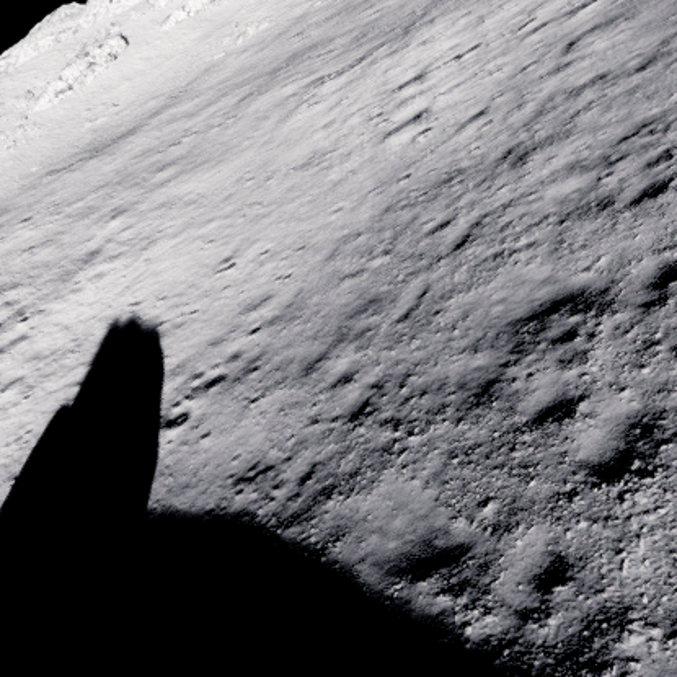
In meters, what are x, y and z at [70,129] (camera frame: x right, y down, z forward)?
(-24.88, -19.39, 45.13)

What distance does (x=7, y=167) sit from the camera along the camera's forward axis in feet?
141

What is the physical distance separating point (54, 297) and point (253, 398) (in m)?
15.0

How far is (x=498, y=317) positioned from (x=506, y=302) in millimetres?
318

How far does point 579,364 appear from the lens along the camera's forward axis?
23.6ft

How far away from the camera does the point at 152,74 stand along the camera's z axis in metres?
47.3

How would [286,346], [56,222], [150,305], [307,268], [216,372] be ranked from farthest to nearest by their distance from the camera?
[56,222], [150,305], [307,268], [216,372], [286,346]

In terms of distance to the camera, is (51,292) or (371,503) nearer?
(371,503)

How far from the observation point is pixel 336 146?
1837cm

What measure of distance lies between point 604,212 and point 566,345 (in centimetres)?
280

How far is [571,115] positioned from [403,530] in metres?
9.52

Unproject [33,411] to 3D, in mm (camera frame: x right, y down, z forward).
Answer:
(-9863, 2339, 16435)

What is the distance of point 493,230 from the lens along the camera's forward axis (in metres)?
10.4

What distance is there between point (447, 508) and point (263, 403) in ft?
17.0

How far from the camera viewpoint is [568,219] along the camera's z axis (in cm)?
925

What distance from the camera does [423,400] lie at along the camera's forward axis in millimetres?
8466

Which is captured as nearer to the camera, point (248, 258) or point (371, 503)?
point (371, 503)

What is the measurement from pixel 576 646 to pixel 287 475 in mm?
5049

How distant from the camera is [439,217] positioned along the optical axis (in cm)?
1194

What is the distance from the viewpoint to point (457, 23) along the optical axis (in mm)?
19598

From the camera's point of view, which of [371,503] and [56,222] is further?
[56,222]

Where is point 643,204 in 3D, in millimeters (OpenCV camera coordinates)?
(4746, -2127, 8388)

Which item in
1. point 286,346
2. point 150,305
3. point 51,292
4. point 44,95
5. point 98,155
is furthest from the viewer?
point 44,95
